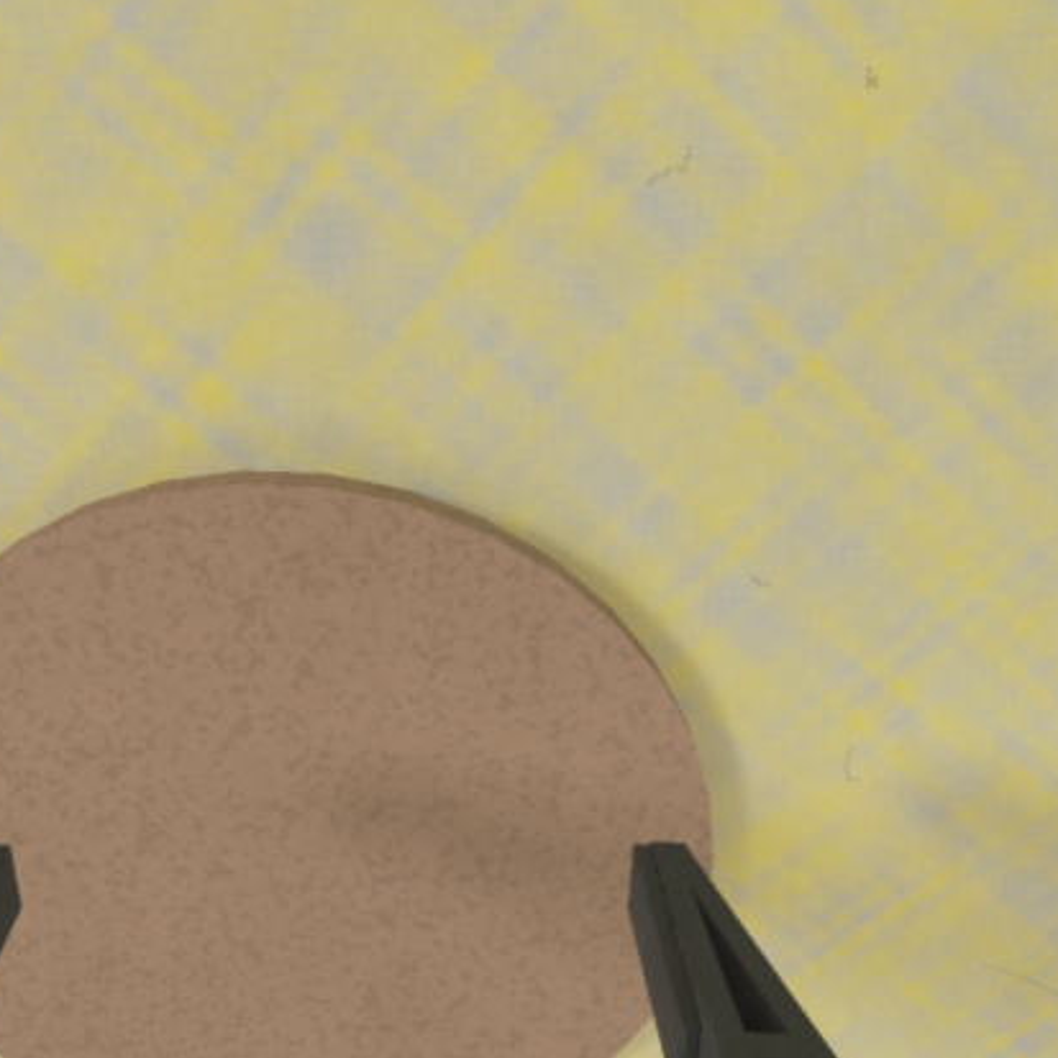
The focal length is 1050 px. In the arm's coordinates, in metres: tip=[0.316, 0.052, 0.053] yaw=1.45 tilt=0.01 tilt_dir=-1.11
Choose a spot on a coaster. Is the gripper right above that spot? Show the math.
Coaster: pixel (290, 803)
Going straight down, the gripper lands at: (342, 730)
Offset right in the picture ≈ -0.007 m
Offset up in the picture ≈ -0.010 m
Picture right, in the arm's axes = (cos(yaw), sin(yaw)) = (cos(1.45), sin(1.45)) = (0.121, 0.993)
Picture up, in the arm's axes = (-sin(yaw), cos(yaw)) = (-0.993, 0.121)
Move = offset right × picture right + offset up × picture up = -0.007 × (0.121, 0.993) + (-0.010) × (-0.993, 0.121) = (0.009, -0.008) m
Goal = tip + move = (0.316, 0.052) + (0.009, -0.008) = (0.325, 0.044) m
Distance to move = √(0.009² + (-0.008)²) = 0.012 m
Lined up (within 0.02 m)? 0.012 < 0.02, so yes
